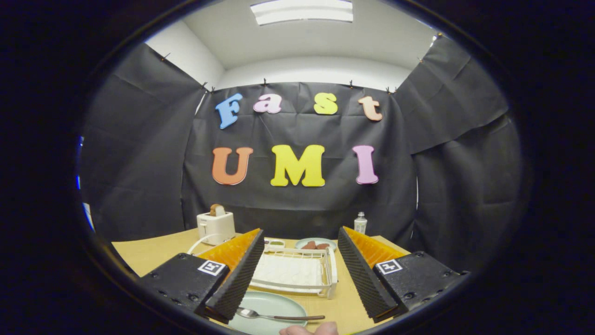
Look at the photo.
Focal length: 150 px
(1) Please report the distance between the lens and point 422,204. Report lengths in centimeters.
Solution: 80.0 centimeters
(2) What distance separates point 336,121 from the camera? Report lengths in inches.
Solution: 41.9 inches
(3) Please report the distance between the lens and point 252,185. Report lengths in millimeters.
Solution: 936 millimeters
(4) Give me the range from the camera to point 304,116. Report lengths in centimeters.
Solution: 106.1 centimeters
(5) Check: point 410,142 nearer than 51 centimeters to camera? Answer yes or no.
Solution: no
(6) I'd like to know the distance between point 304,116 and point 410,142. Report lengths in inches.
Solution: 35.2 inches
